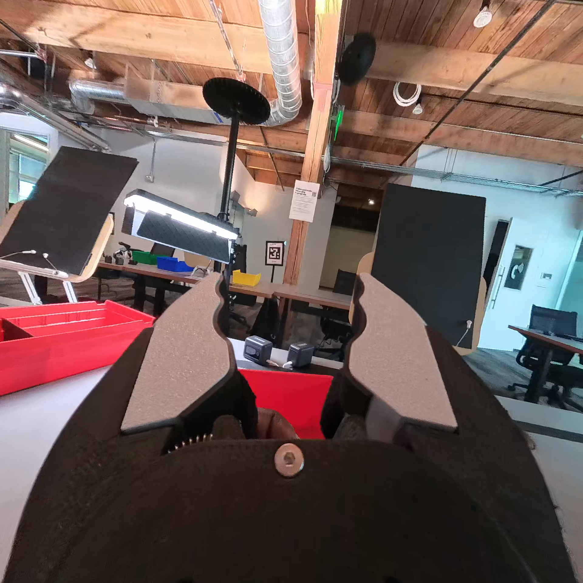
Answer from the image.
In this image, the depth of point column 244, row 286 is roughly 82.6 inches.
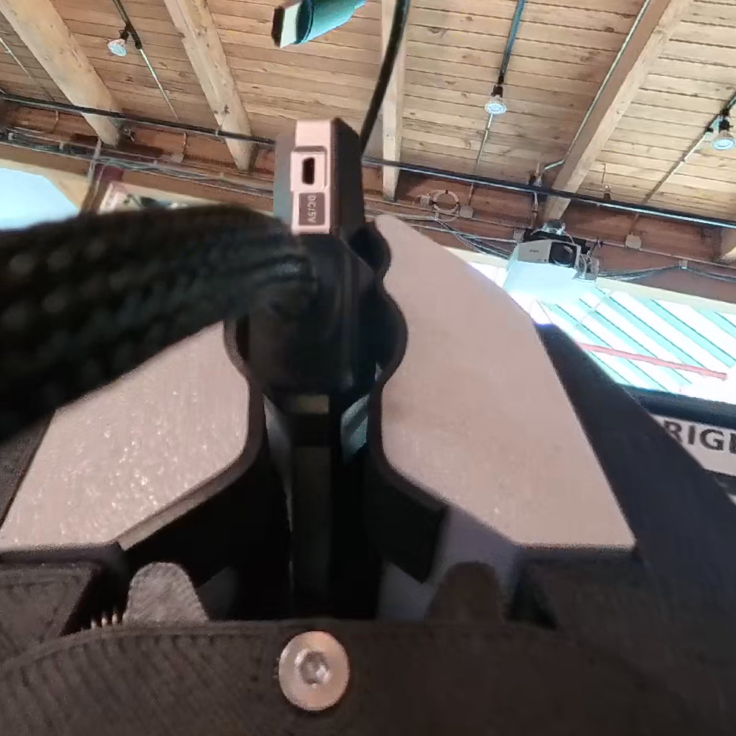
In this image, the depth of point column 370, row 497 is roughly 3.1 inches.
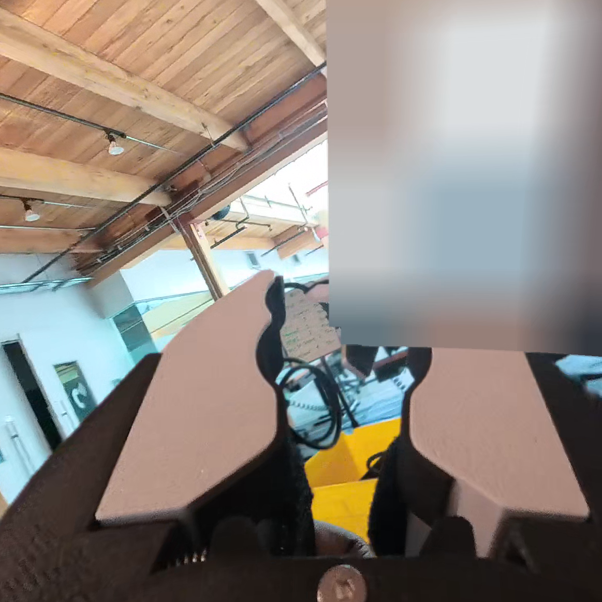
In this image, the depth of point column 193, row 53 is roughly 138.6 inches.
